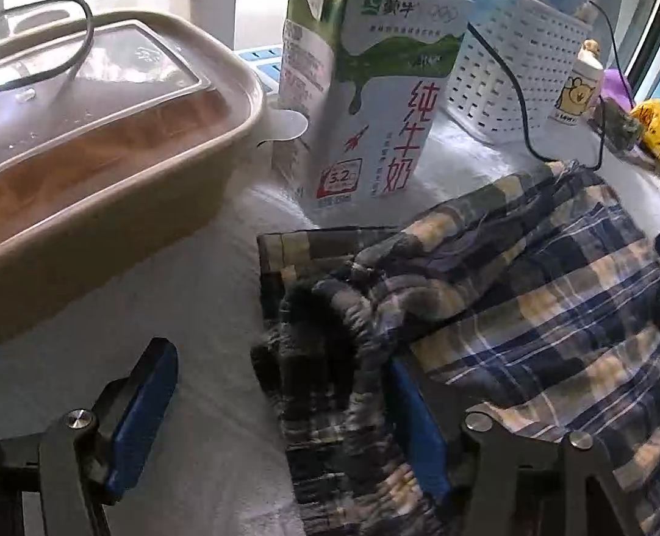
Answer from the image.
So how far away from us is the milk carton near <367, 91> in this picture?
About 13.2 cm from the camera.
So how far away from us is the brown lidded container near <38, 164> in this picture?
About 8.0 cm from the camera.
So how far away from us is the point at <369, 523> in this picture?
About 9.2 cm from the camera.
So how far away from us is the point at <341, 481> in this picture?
About 10.0 cm from the camera.
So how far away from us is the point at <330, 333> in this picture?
About 10.9 cm from the camera.
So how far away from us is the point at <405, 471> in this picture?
About 9.9 cm from the camera.
